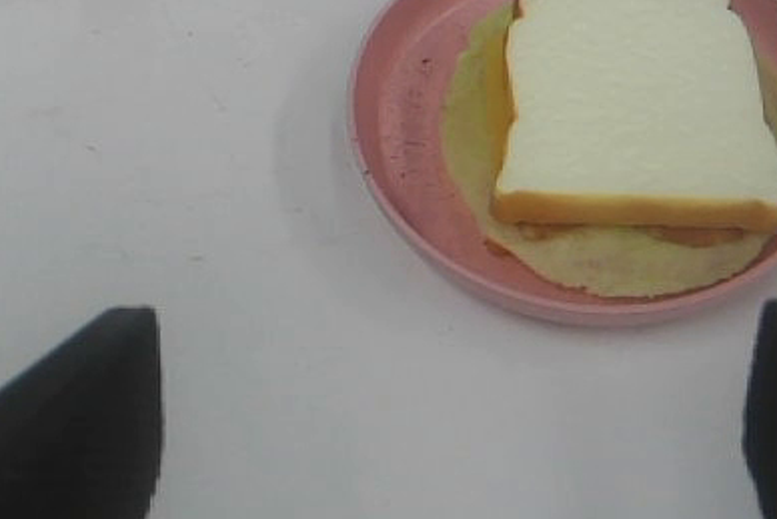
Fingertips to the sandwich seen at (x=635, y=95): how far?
286 mm.

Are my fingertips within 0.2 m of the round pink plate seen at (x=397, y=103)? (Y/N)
N.

